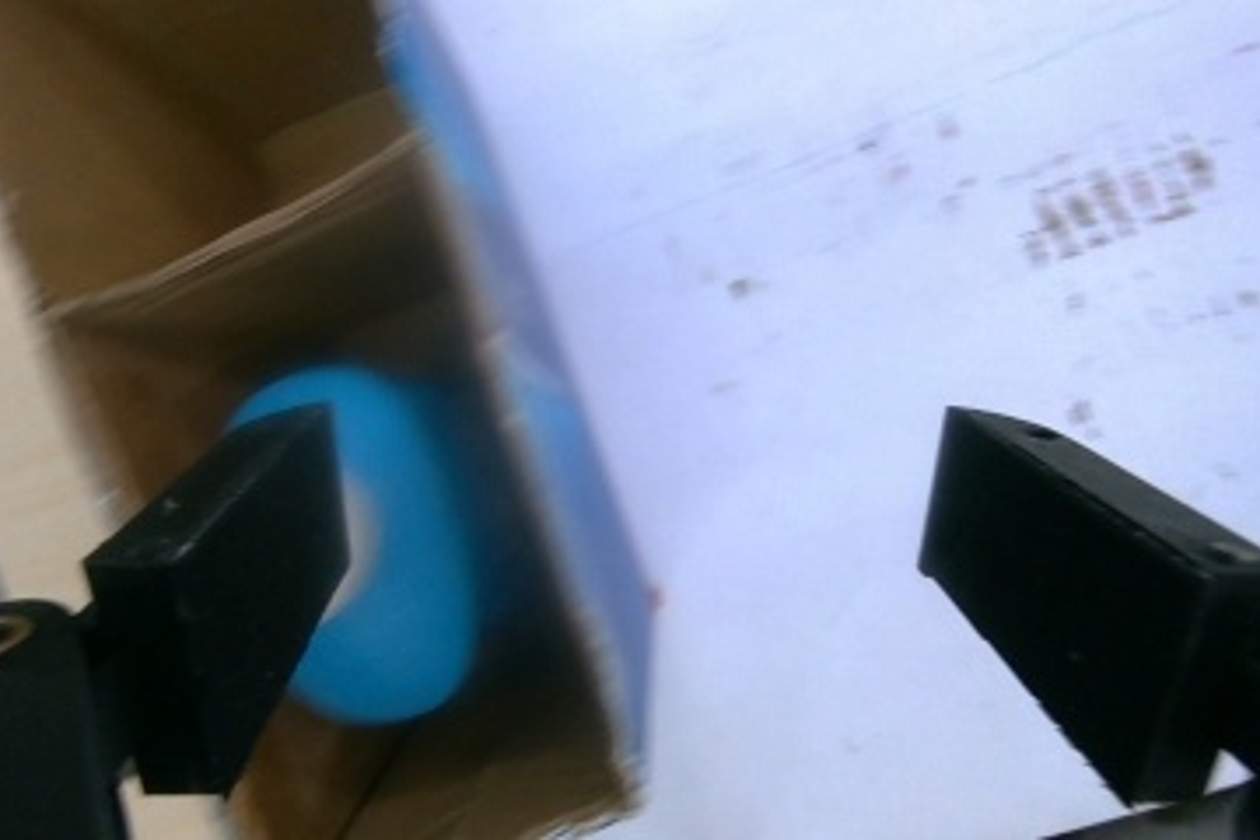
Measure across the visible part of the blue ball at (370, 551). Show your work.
Actual size ≈ 8.6 cm
Edge pixels: (326, 364), (409, 715)
Size in pixels = √((409 - 326)² + (715 - 364)²) = 361 px
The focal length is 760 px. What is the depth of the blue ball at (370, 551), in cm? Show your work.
Depth = focal length × actual size / size in pixels = 760 × 8.6 / 361 = 18.1 cm
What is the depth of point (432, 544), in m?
0.174
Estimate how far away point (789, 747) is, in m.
0.322
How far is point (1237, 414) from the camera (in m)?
0.296
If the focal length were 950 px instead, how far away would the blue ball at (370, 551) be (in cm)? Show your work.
Depth = focal length × actual size / size in pixels = 950 × 8.6 / 361 = 22.6 cm
